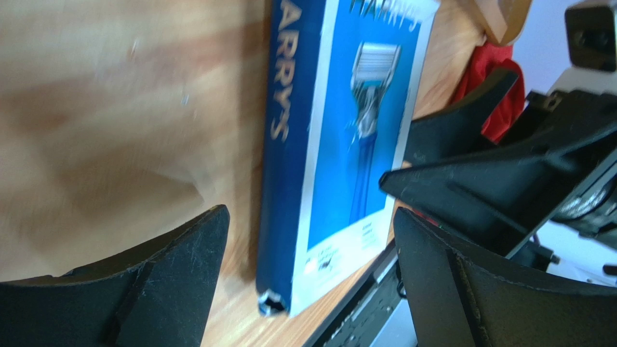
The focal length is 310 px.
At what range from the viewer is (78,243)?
11.8 centimetres

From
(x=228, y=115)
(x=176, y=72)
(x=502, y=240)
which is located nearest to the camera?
(x=176, y=72)

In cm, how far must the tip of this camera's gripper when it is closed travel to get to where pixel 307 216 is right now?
2.6

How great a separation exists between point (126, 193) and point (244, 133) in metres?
0.061

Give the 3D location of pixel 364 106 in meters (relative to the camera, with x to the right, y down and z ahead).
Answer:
(0.030, -0.040, 0.180)

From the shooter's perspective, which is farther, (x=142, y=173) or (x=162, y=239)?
(x=142, y=173)

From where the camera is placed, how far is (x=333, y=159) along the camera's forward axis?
0.175 m

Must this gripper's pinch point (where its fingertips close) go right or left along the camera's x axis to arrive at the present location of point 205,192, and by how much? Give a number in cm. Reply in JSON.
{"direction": "left", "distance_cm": 5.2}

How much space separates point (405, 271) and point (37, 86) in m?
0.145

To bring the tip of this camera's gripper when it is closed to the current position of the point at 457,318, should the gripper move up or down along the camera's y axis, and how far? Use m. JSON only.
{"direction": "down", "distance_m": 0.020}

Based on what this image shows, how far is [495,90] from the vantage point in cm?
24.2

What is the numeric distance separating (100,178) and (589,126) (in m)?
0.217

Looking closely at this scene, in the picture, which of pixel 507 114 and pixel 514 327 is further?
pixel 507 114

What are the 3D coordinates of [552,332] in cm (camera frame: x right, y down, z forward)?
(4.2, 2.7, 5.4)

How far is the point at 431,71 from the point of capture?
31.5 centimetres

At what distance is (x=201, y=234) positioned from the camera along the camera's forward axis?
0.113 meters

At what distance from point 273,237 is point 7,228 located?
0.109m

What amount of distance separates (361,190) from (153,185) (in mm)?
126

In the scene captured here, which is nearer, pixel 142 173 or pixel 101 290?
pixel 101 290

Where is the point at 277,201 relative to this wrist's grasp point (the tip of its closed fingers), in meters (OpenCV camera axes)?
(-0.018, -0.005, 0.019)

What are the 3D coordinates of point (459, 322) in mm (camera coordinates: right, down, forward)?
(40, 39, 84)

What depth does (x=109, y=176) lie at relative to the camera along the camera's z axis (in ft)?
0.390

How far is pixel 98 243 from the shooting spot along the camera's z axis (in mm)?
124

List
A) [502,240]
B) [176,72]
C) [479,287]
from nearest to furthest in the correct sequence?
1. [479,287]
2. [176,72]
3. [502,240]

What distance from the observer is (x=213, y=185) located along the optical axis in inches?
6.20

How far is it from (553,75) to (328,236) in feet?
1.800

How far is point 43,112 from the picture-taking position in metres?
0.098
